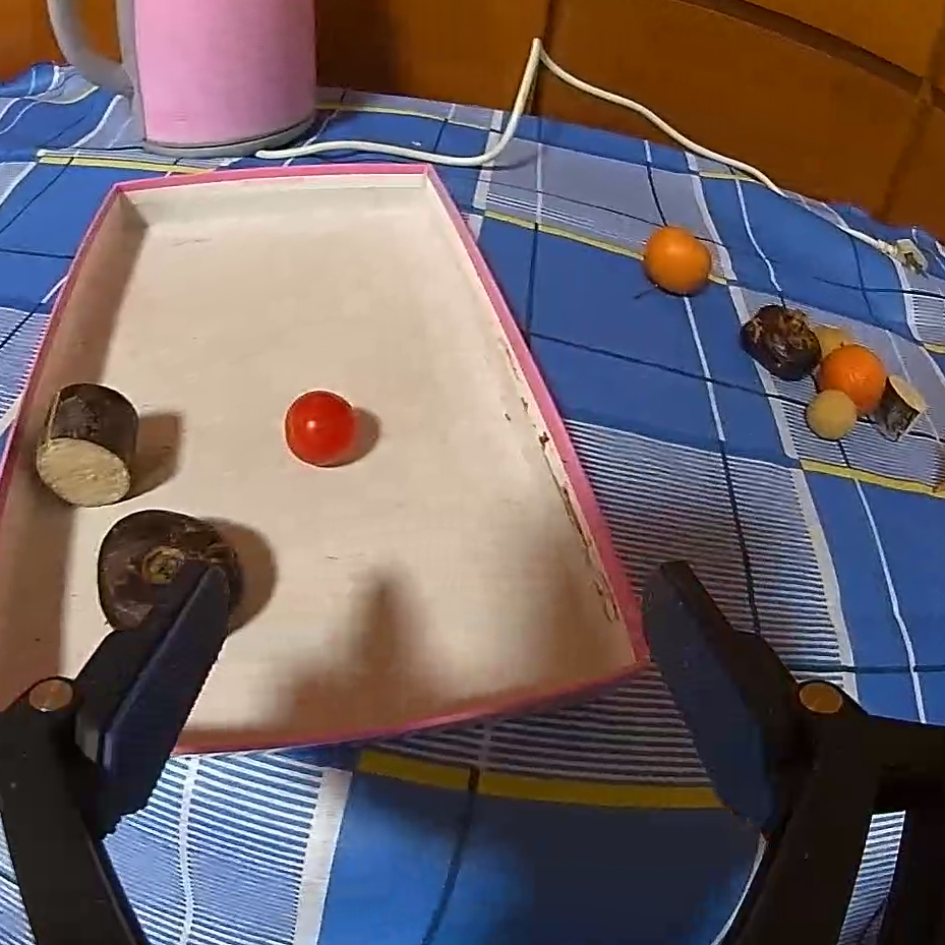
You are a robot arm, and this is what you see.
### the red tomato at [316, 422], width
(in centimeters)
2.5 cm.

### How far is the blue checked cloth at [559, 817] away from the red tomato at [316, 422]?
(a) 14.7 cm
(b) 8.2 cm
(a)

